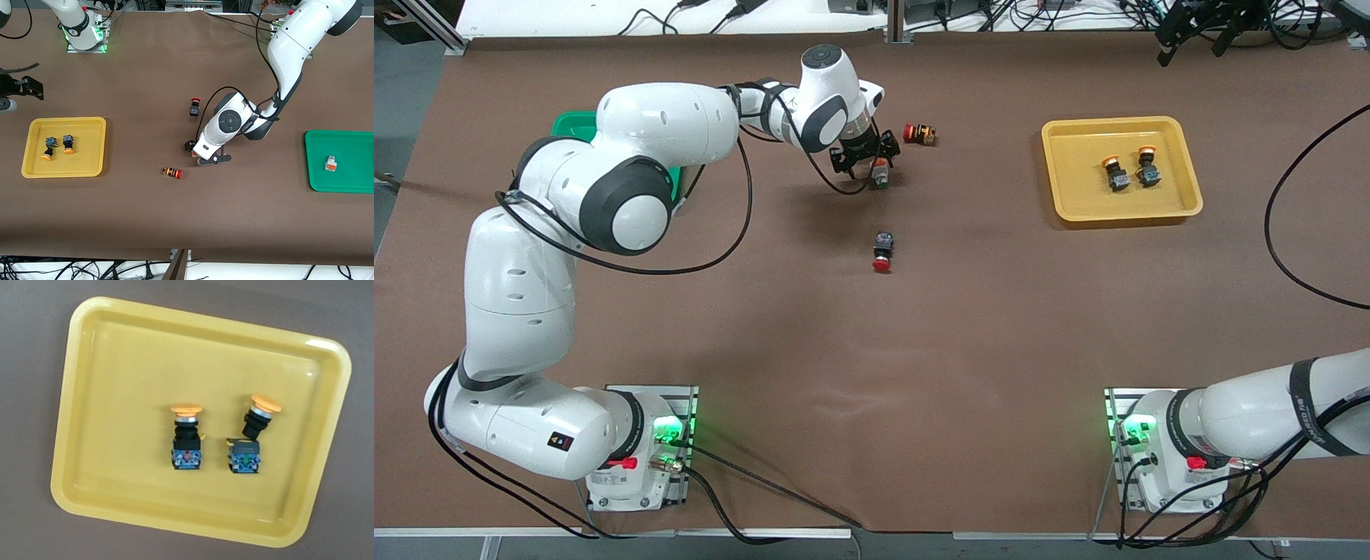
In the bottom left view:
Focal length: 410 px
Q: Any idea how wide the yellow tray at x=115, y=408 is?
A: Approximately 33.2 cm.
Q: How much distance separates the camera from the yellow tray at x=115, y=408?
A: Approximately 51.8 cm.
